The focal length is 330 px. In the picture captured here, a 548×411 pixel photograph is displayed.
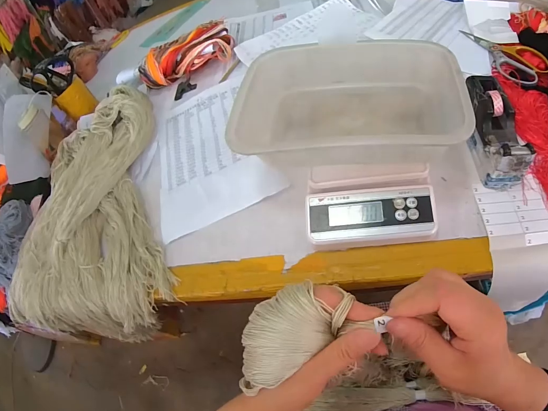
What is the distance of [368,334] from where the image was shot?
211mm

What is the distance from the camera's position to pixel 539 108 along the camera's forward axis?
376mm

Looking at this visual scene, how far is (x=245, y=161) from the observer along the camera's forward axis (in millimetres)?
492

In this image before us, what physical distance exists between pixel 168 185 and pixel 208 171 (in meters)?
0.07

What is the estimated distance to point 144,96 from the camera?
2.061 feet

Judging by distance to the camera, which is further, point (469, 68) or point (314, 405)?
point (469, 68)

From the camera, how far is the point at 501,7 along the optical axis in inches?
18.73

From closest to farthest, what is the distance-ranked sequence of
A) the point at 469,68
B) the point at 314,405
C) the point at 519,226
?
1. the point at 519,226
2. the point at 314,405
3. the point at 469,68

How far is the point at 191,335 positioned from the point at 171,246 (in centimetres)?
70.8

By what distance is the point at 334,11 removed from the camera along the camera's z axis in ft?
2.11

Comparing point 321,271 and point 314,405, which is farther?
point 314,405

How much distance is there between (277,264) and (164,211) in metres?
0.21

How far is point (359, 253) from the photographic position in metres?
0.37

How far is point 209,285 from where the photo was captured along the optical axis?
0.41m

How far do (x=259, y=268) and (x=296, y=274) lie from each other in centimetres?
4.8

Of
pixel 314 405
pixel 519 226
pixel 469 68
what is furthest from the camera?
pixel 469 68

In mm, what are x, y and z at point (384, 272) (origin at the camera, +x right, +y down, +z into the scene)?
(124, 75, 346)

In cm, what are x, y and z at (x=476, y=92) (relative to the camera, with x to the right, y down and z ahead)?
(25.2, -15.9, 35.0)

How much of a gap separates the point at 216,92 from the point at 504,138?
0.49 m

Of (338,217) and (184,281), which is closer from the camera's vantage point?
(338,217)

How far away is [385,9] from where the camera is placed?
61.3 centimetres

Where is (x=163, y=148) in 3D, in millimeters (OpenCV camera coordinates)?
(-204, -105, 562)

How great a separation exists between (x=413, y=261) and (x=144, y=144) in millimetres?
493
